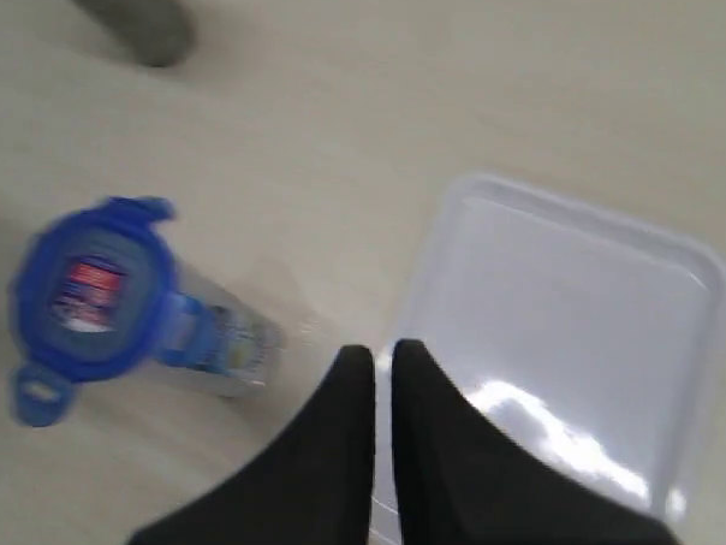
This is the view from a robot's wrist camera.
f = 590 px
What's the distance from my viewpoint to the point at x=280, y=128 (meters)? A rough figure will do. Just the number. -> 0.52
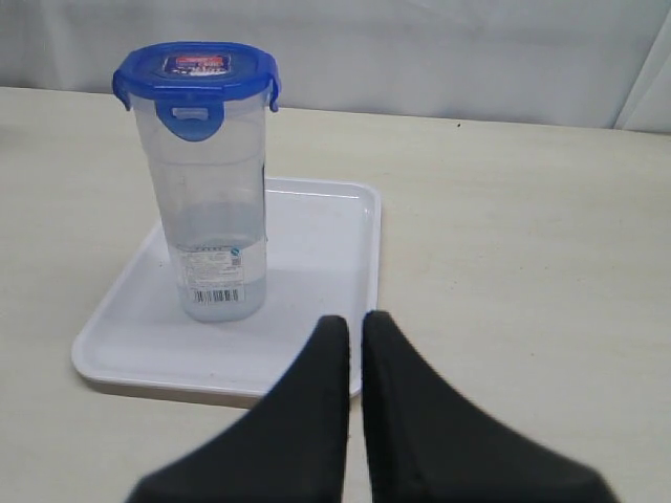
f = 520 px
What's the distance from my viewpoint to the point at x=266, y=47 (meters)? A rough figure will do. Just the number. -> 0.70
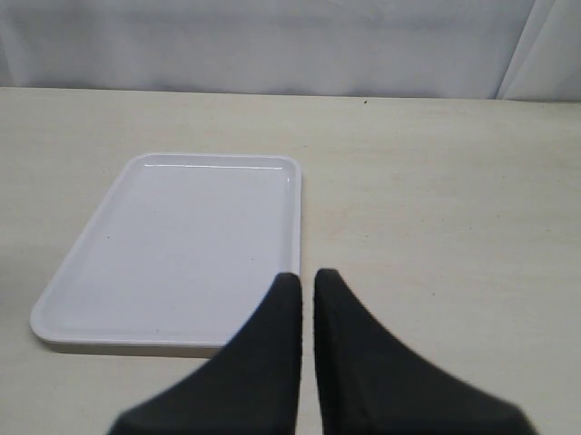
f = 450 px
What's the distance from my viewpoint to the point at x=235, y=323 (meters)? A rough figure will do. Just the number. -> 0.34
